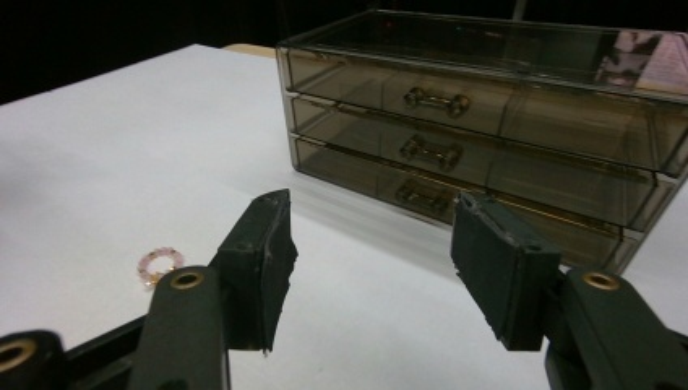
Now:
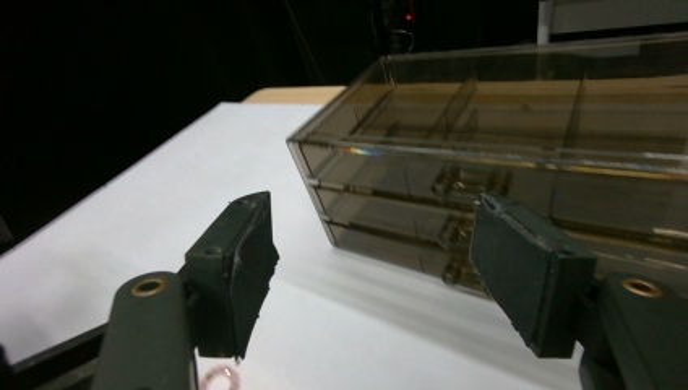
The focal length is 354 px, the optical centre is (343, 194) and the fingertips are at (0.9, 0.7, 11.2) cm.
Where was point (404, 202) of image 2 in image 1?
[375, 119]
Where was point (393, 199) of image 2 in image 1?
[365, 114]
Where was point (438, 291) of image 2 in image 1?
[386, 213]
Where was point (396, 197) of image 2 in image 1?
[368, 111]
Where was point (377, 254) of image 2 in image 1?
[336, 180]
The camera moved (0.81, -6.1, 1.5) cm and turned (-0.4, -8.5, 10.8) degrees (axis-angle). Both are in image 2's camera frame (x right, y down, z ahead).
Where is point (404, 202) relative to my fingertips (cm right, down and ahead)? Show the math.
Same point in image 1: (375, 119)
Lens distortion: small
With the camera's turn undone = (375, 119) rotated by (0.4, 8.5, -10.8) degrees = (413, 105)
Shift in y = 105 − 202 = -97 px
Pixels from centre = 105 − 194 = -89 px
Depth = (focal length × move down − pixels from centre × move ahead) / shift = (354 × (-6.1) − (-89) × 1.5) / (-97) = (-2159.4 − (-133.5)) / (-97) = -2025.9 / (-97) = 20.9 cm
Right of the camera = (x − centre x) × depth / focal length = (404 − 343) × 20.9 / 354 = 3.6 cm
Down from the camera = (y − centre y) × depth / focal length = (202 − 194) × 20.9 / 354 = 0.5 cm
Offset = (right, down, depth) − fingertips = (3.6, 0.5, 20.9) − (0.9, 0.7, 11.2) = (2.7, -0.2, 9.7) cm
Between the fingers? no
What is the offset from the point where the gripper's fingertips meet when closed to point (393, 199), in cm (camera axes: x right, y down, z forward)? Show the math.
Same point in image 1: (365, 114)
Lens distortion: small
With the camera's turn undone = (365, 114) rotated by (0.4, 8.5, -10.8) degrees = (402, 102)
Shift in y = 102 − 199 = -97 px
Pixels from centre = 102 − 194 = -92 px
Depth = (focal length × move down − pixels from centre × move ahead) / shift = (354 × (-6.1) − (-92) × 1.5) / (-97) = (-2159.4 − (-138)) / (-97) = -2021.4 / (-97) = 20.8 cm
Right of the camera = (x − centre x) × depth / focal length = (393 − 343) × 20.8 / 354 = 2.9 cm
Down from the camera = (y − centre y) × depth / focal length = (199 − 194) × 20.8 / 354 = 0.3 cm
Offset = (right, down, depth) − fingertips = (2.9, 0.3, 20.8) − (0.9, 0.7, 11.2) = (2.0, -0.4, 9.6) cm
Between the fingers? no
